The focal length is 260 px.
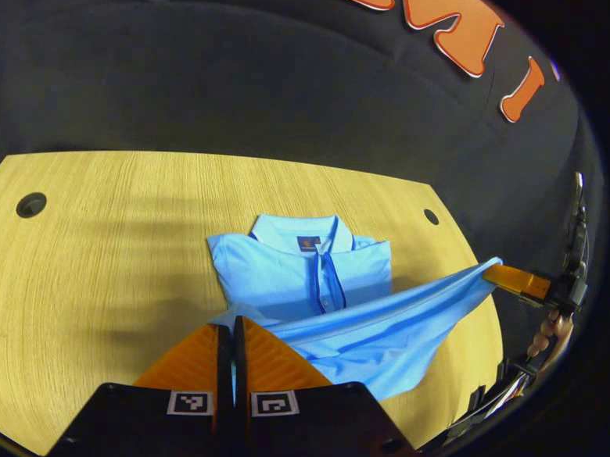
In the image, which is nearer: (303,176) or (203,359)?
(203,359)

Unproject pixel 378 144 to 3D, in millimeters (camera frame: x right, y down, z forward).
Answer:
(167, -194, 492)

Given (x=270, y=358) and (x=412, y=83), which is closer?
(x=270, y=358)

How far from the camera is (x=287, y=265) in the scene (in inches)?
13.28

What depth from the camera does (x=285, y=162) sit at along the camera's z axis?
1.652ft

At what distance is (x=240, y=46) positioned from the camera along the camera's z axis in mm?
233

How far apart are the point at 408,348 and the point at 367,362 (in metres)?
0.058

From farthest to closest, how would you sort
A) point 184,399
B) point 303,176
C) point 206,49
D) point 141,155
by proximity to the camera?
point 303,176 → point 141,155 → point 206,49 → point 184,399

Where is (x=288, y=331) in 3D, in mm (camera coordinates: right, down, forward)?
(-8, 87, 174)

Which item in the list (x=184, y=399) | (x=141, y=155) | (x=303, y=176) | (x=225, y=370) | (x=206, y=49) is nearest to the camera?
(x=184, y=399)

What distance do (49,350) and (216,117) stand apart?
0.444 m

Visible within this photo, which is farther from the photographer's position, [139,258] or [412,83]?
[412,83]

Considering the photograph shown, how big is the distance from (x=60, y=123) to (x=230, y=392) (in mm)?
465

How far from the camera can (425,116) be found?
1.368ft

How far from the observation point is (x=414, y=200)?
24.60 inches

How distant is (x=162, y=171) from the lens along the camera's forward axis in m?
0.367

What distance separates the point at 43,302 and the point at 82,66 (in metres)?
0.367

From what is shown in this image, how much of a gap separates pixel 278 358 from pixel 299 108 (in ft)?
1.272

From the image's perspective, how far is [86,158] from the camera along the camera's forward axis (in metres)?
0.310

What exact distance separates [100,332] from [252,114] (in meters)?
0.410

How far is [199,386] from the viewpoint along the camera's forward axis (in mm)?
71

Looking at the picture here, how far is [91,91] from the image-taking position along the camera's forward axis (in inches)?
7.98

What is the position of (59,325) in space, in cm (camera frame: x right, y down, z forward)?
(-26.7, 13.6, 16.0)
